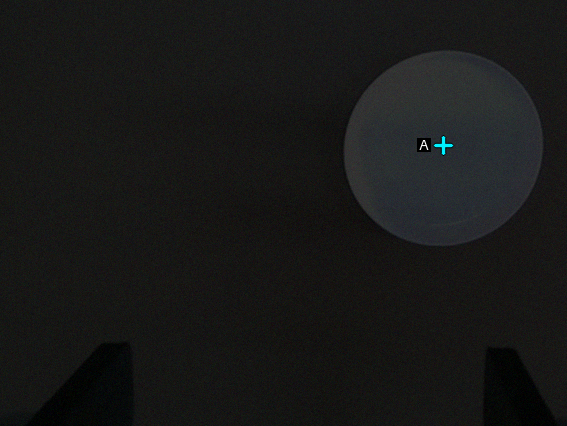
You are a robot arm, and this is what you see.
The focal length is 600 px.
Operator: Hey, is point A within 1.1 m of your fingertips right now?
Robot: yes
